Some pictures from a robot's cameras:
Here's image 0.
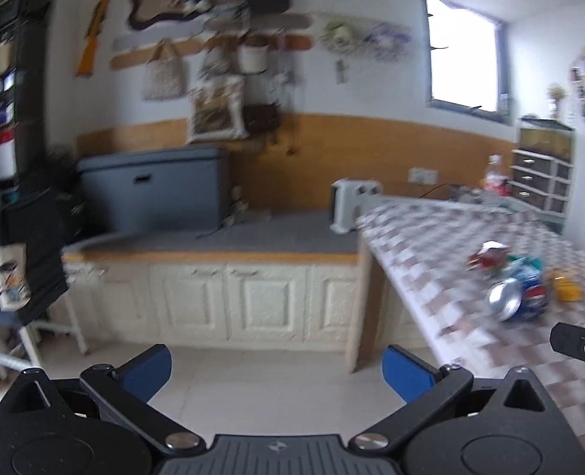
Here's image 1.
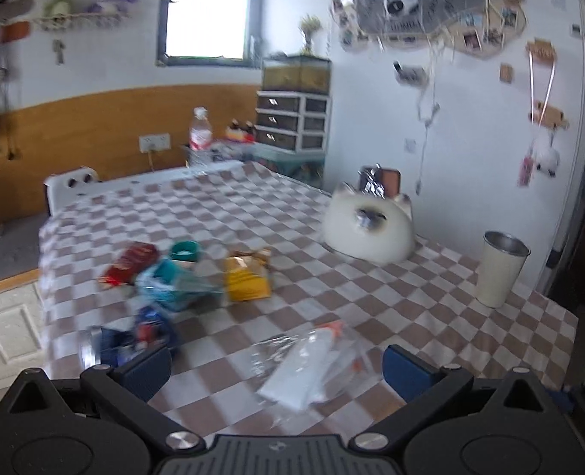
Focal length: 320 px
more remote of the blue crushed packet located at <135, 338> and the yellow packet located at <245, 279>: the yellow packet
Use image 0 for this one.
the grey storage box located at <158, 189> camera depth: 4 feet
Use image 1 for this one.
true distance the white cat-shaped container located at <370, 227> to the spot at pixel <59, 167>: 5 feet
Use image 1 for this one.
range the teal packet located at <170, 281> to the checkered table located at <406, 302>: 1 foot
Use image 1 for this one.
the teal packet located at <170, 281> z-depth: 1 foot
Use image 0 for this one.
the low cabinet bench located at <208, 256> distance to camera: 4 feet
